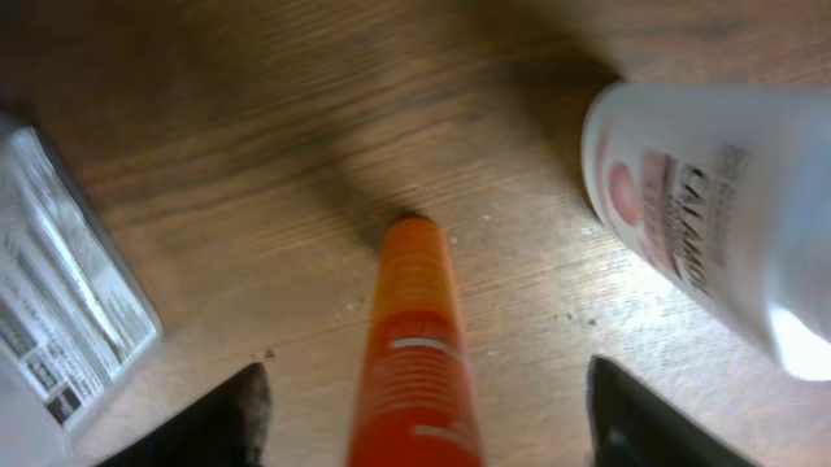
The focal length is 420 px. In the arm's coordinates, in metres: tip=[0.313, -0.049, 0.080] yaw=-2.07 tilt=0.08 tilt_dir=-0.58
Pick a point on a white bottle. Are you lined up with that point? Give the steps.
White bottle: at (714, 222)
Where the gripper would land: (411, 241)
Error right in the image ≈ 0.066 m
Error up in the image ≈ 0.036 m
Image right, in the arm's axes = (cos(yaw), sin(yaw)) = (cos(-2.07), sin(-2.07)) = (-0.479, -0.878)
Image up, in the arm's axes = (-sin(yaw), cos(yaw)) = (0.878, -0.479)
Move = error right · image right + error up · image up = 0.066 · (-0.479, -0.878) + 0.036 · (0.878, -0.479) = (0.000, -0.075) m
Target = tip + move = (0.313, -0.049) + (0.000, -0.075) = (0.313, -0.124) m
Distance to move = √(0.000² + (-0.075)²) = 0.075 m
Lined up (within 0.02 m)? 0.075 ≥ 0.02, so no
